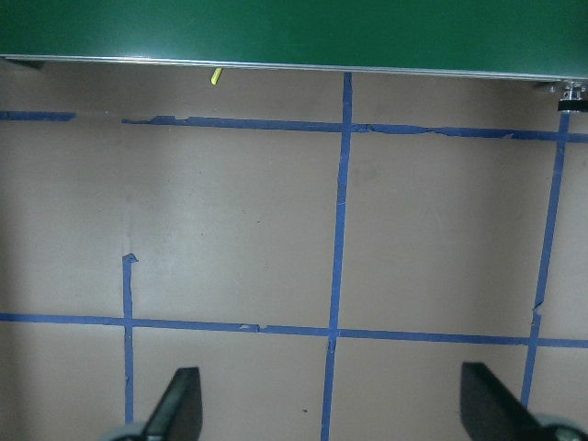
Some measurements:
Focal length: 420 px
The distance from the camera to the surface at (352, 176) is 0.48 m.
The surface at (46, 149) sits 0.48 m from the camera.
The segment joining the surface at (46, 149) and the surface at (531, 55) has a length of 0.52 m.
The surface at (171, 200) and the surface at (131, 336) are 0.18 m apart.
Between the surface at (567, 55) and the surface at (171, 200), the one that comes first in depth is the surface at (567, 55).
Straight-line distance, the surface at (278, 252) to the surface at (567, 55): 0.35 m.
For the surface at (278, 252) versus the surface at (531, 55), the deeper object is the surface at (278, 252).
The surface at (131, 336) lies at roughly 0.52 m from the camera.
